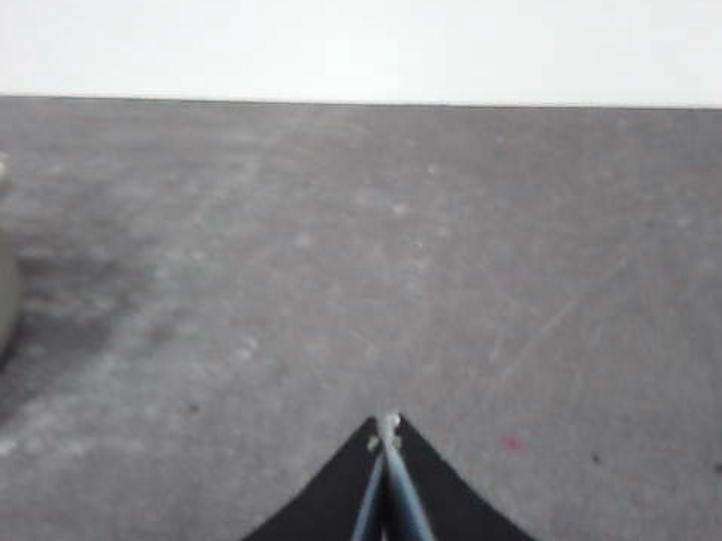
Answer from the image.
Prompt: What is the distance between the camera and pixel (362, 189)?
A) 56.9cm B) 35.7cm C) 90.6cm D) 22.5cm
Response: A

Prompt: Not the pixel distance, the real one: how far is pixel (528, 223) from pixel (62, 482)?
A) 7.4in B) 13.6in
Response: B

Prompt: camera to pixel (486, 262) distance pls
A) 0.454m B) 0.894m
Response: A

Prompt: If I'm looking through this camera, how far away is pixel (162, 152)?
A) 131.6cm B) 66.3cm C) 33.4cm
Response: B

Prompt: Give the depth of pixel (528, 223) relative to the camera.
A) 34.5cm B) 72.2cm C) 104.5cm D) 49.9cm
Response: D

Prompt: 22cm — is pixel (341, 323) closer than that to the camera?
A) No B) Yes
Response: A

